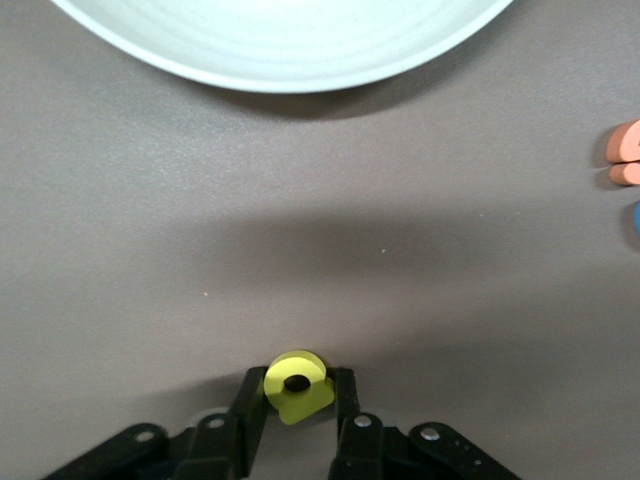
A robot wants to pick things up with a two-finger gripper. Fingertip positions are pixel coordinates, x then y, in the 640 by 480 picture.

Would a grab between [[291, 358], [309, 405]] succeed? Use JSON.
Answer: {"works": false, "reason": "too_narrow"}

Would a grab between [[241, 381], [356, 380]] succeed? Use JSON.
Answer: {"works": true}

